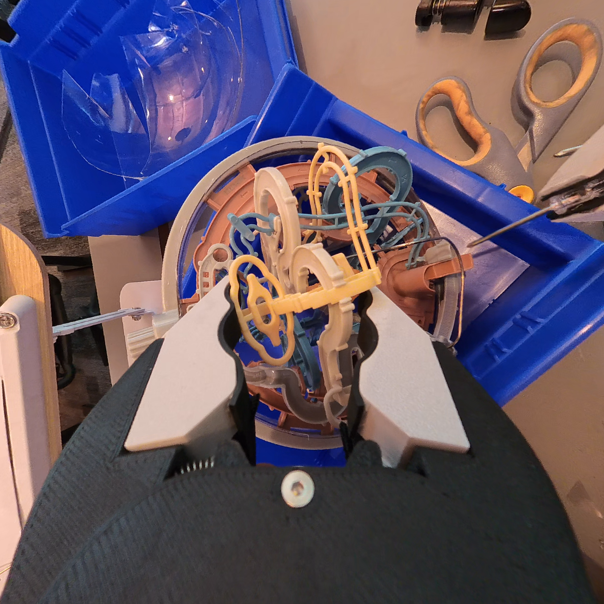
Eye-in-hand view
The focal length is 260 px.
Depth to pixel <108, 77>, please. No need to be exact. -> 29 cm, roughly.
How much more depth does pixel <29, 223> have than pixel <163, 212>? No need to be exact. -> 158 cm more distance.
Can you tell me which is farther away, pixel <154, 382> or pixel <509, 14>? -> Pixel <509, 14> is the farther one.
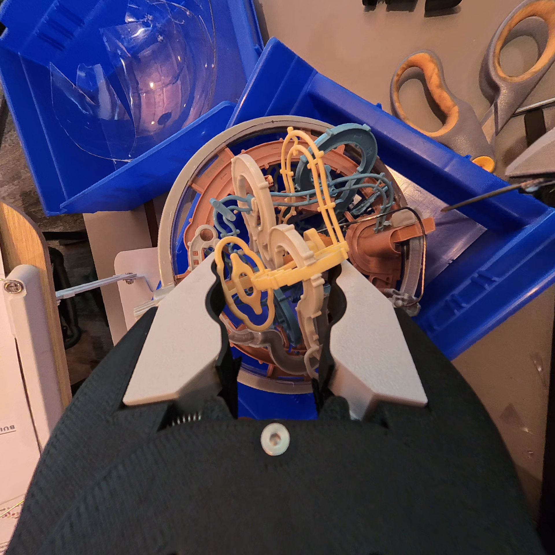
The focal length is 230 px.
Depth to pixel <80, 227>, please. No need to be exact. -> 167 cm, roughly.
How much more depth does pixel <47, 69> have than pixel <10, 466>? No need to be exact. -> 9 cm more distance.
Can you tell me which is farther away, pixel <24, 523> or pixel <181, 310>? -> Pixel <181, 310> is the farther one.
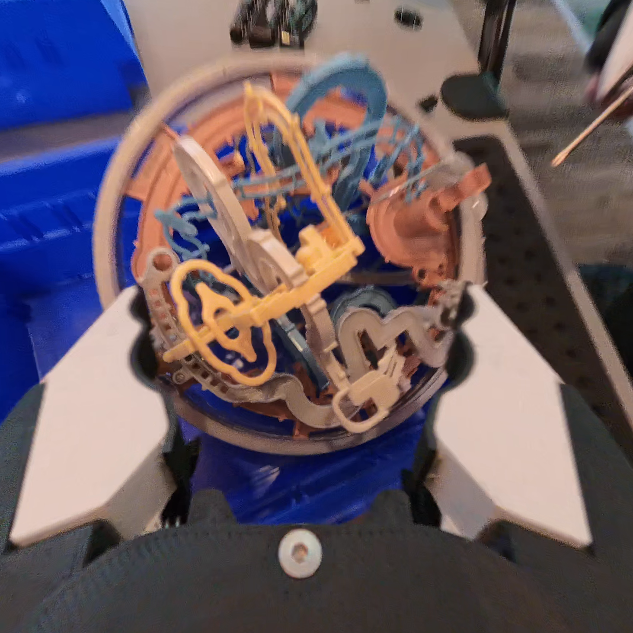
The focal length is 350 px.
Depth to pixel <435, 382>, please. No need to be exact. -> 21 cm, roughly.
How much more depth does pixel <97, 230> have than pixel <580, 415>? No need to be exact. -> 8 cm more distance.
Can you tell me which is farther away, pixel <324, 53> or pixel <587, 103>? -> Pixel <587, 103> is the farther one.
